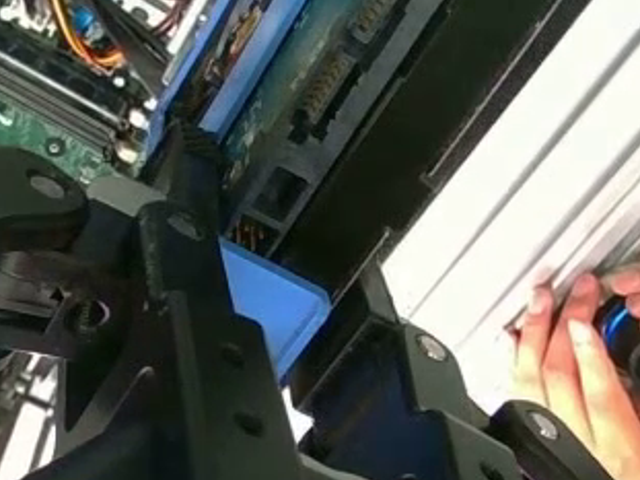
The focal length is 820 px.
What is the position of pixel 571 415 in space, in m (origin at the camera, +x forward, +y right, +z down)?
(0.502, 0.146, 0.103)

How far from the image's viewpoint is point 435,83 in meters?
0.12

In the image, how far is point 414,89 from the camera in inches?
4.85

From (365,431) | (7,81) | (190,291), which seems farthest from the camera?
(7,81)

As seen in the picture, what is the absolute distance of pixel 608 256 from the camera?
515mm

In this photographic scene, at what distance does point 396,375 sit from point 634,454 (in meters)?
0.43

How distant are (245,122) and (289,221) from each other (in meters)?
0.03

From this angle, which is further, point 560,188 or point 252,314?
point 560,188

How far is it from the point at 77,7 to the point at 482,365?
33.7 centimetres

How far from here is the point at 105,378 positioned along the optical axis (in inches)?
4.08

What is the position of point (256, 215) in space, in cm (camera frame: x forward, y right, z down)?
(13.2, -1.0, -0.4)

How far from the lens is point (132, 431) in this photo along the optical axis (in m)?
0.08

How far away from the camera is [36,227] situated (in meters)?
0.10

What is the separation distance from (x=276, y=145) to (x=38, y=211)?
43 millimetres

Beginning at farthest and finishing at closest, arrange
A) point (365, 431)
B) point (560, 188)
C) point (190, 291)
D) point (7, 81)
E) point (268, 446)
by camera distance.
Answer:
point (560, 188) → point (7, 81) → point (365, 431) → point (190, 291) → point (268, 446)

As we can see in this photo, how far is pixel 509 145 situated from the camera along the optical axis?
1.560ft

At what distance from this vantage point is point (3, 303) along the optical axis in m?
0.10

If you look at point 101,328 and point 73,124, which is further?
point 73,124

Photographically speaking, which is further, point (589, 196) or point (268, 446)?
point (589, 196)

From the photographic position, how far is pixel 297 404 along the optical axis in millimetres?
136

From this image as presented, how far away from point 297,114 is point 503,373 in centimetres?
44.9

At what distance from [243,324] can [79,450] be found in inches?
1.03

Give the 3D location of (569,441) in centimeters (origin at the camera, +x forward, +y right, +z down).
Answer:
(12.0, 3.5, 2.9)
